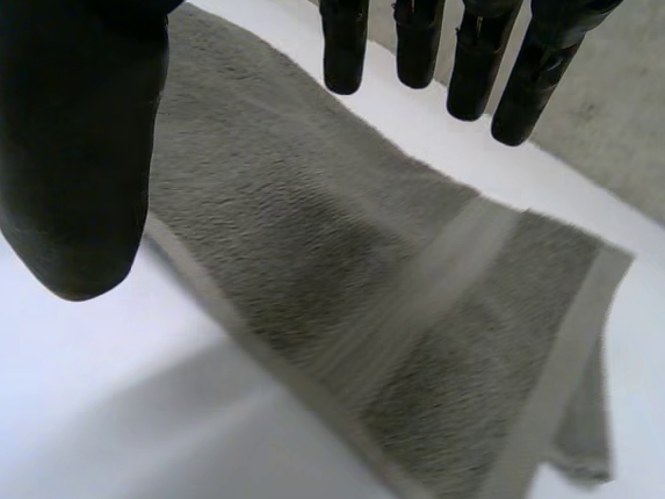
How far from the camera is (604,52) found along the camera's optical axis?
57.3 cm

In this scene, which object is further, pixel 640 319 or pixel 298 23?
pixel 298 23

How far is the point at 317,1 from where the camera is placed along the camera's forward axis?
808 mm

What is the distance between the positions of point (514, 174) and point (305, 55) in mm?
279

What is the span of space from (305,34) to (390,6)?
0.201 metres

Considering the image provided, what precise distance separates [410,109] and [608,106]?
27.3 centimetres

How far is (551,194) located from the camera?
0.505 metres

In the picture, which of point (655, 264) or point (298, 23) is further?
point (298, 23)

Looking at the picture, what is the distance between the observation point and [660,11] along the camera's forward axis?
0.528 metres

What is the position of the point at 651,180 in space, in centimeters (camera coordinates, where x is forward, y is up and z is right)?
(57.9, 8.9, 40.9)

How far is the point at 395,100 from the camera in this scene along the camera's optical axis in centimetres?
54.0

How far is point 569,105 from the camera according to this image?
61.3cm

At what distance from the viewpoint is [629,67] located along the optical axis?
1.840 ft

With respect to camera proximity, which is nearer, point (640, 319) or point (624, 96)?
point (640, 319)

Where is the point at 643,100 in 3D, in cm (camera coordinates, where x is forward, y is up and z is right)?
(56.1, 18.6, 38.7)

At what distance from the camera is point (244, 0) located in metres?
0.638

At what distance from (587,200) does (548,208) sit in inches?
4.65

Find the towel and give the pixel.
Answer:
(347, 267)
